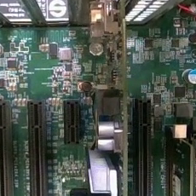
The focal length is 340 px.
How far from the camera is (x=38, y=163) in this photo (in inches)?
7.70

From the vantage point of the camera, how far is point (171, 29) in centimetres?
19.8

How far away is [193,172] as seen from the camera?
0.622 feet

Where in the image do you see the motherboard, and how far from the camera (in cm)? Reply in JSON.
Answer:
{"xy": [54, 59], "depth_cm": 19.4}

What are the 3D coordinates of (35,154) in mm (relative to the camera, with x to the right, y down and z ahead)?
(-37, 33, 195)

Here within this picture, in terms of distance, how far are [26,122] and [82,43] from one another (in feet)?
0.184

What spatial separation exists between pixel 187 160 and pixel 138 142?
0.029 m

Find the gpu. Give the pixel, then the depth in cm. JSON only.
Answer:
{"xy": [102, 170], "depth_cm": 14.8}

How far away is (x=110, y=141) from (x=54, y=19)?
0.071 m

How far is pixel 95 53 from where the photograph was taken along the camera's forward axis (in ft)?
0.638

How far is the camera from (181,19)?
0.198 meters

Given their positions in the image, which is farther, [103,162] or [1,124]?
[1,124]

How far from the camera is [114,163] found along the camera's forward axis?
0.153 metres

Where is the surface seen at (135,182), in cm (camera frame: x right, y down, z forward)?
(2.1, 5.0, 19.9)

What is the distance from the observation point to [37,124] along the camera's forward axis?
0.635 feet

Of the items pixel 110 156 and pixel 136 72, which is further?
pixel 136 72

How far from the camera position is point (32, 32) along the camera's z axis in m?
0.192

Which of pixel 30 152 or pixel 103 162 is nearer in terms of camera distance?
pixel 103 162

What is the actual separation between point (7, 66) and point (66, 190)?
0.264 ft
